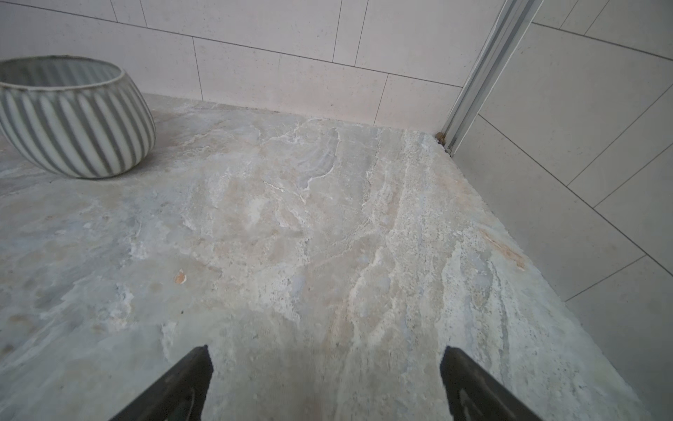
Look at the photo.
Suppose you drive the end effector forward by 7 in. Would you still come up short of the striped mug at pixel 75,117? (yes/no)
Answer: No.
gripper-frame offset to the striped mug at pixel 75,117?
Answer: Go 0.185 m to the left, 0.077 m up and 0.136 m forward.
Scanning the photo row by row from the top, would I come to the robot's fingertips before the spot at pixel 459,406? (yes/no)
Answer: Yes.
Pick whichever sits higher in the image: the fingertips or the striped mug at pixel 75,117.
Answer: The striped mug at pixel 75,117 is higher in the image.
